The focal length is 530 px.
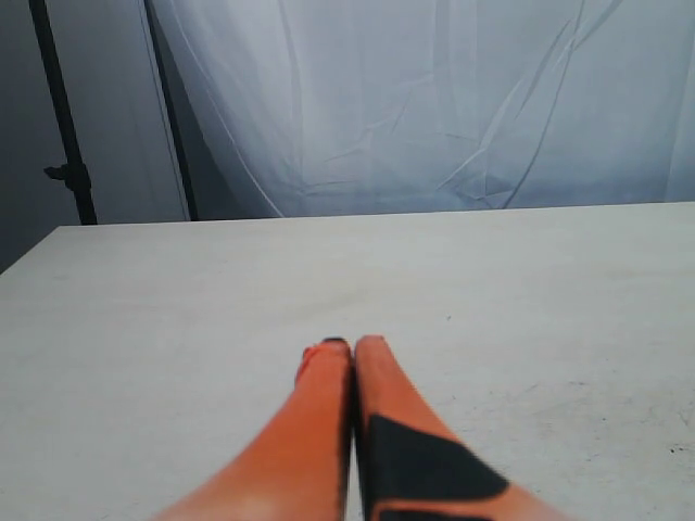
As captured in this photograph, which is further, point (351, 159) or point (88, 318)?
point (351, 159)

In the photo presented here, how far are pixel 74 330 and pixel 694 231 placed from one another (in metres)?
0.677

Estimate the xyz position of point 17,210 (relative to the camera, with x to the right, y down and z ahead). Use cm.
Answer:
(-55.5, -4.5, 91.5)

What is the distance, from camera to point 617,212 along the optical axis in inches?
27.02

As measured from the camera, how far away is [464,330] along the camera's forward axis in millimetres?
478

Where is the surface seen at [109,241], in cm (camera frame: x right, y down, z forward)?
(-31.1, 0.7, 70.8)

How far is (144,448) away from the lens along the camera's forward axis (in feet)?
1.242

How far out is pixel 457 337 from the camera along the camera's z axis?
47.1 centimetres

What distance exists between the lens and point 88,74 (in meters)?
0.797

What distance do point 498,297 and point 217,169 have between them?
0.485 metres

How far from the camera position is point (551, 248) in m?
0.610

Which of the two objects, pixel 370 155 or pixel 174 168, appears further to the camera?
pixel 174 168

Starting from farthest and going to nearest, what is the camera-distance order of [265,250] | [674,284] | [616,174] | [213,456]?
1. [616,174]
2. [265,250]
3. [674,284]
4. [213,456]

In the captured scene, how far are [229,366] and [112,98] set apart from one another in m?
0.540

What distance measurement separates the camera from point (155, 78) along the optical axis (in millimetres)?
785

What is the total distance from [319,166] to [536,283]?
349 mm

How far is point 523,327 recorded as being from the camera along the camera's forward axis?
1.566 ft
